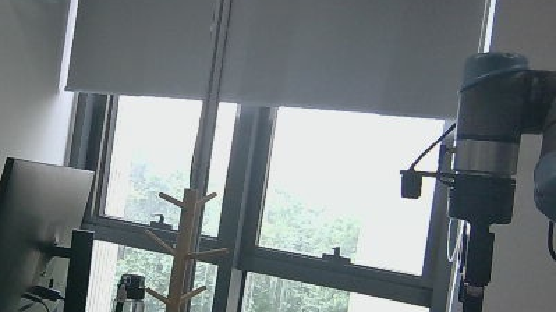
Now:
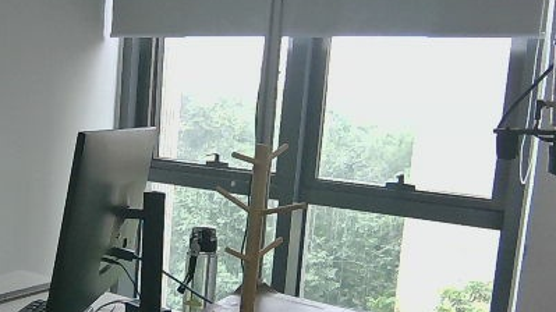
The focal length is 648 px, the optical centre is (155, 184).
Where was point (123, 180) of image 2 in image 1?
[52, 216]
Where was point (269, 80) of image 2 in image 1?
[206, 130]
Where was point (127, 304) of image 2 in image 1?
out of view
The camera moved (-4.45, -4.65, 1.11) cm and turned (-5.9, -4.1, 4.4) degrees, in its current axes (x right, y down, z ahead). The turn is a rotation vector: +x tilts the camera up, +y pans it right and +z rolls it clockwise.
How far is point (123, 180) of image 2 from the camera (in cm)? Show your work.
Match in image 1: (52, 216)
Lens distortion: small
Corrected for the turn = (52, 216) rotated by (5.9, 4.1, -4.4) degrees = (99, 155)
Shift in y = 155 − 180 = -25 px
Pixels from centre = 155 − 184 = -29 px
Depth = (focal length × move down − pixels from centre × move ahead) / shift = (648 × (-4.65) − (-29) × 1.11) / (-25) = (-3013.2 − (-32.19)) / (-25) = -2981.01 / (-25) = 119.2 cm
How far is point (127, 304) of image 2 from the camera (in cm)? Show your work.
Match in image 1: out of view, so can't triangulate
Depth by eye ≈ 154.3 cm
